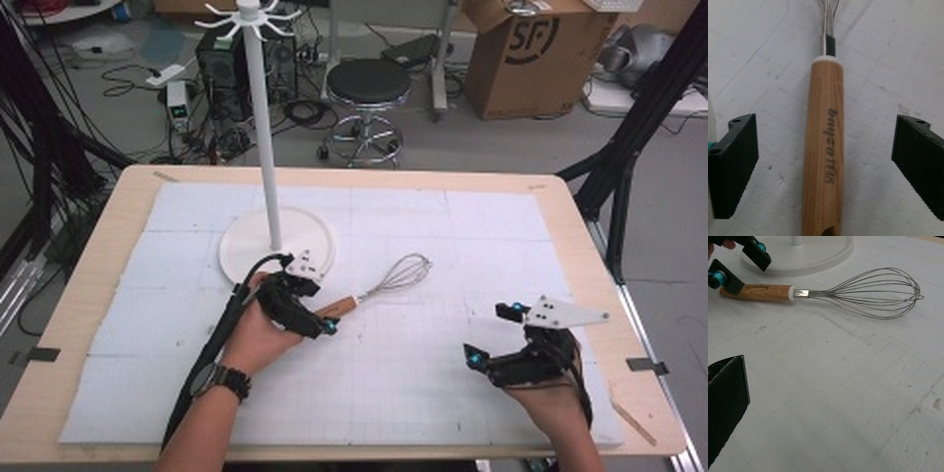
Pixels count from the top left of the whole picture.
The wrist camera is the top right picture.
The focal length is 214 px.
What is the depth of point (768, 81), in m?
0.157
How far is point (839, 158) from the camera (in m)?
0.115
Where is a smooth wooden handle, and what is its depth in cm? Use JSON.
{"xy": [823, 143], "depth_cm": 11.6}
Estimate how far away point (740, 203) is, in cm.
12.0
